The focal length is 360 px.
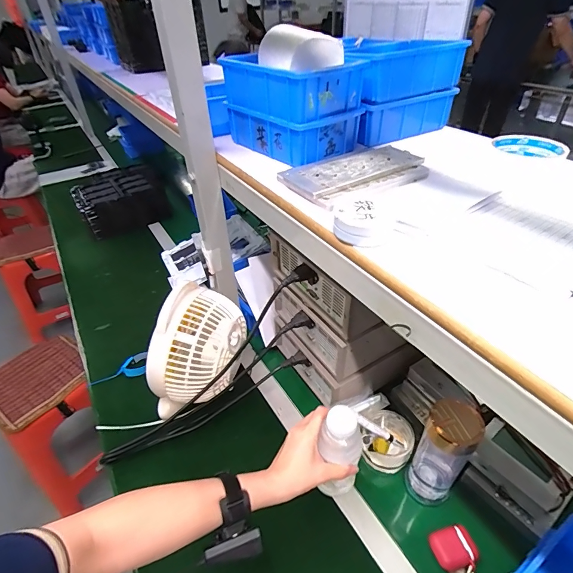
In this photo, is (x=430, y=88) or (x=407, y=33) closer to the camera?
(x=430, y=88)

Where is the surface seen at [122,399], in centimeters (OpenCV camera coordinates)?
(-33.6, 23.0, 74.1)

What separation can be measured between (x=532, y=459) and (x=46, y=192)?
2025 mm

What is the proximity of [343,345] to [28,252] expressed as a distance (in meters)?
1.666

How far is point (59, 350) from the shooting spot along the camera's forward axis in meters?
1.221

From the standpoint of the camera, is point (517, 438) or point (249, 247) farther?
point (249, 247)

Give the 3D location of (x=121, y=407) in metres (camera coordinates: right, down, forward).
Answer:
(-0.329, 0.241, 0.724)

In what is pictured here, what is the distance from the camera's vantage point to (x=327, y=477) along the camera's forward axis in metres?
0.484

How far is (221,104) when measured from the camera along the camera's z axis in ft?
1.990

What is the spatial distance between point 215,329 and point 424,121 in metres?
0.510

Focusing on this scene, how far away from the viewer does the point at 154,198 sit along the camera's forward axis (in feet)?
4.124

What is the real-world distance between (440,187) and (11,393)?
1.299 m

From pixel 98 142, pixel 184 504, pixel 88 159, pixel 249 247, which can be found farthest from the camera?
pixel 98 142

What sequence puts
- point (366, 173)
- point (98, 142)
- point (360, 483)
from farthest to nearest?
point (98, 142)
point (360, 483)
point (366, 173)

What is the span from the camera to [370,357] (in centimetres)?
64.7

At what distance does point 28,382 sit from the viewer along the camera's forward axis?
1.130 metres

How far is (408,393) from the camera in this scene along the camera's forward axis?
69.6 cm

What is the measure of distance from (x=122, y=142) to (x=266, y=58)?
61.11 inches

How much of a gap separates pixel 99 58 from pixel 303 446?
1860 millimetres

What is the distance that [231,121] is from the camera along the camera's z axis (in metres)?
0.621

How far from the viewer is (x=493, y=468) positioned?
0.575m

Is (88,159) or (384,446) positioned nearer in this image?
(384,446)

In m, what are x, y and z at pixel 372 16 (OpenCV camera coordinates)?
(0.175, -0.549, 0.738)
